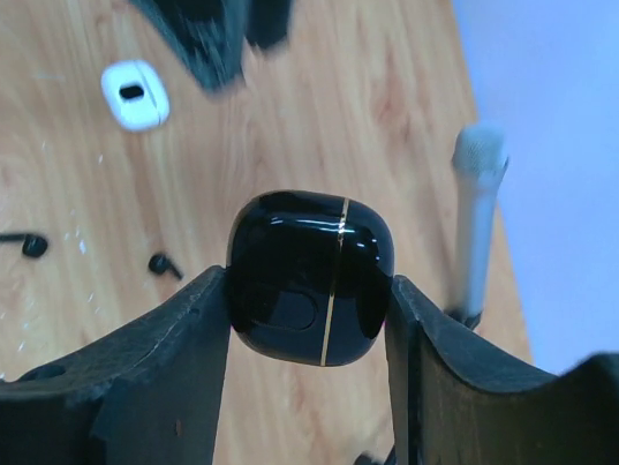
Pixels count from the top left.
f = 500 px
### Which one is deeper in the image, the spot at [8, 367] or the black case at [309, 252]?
The spot at [8, 367].

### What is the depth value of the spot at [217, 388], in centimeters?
Around 12.2 cm.

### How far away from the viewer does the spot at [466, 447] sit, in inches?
Around 2.4 in.

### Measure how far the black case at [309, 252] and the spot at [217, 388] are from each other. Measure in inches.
Around 1.6 in.

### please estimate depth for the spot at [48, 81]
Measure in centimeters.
Around 38.1 cm.

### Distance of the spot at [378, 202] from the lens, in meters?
Around 0.532 m.

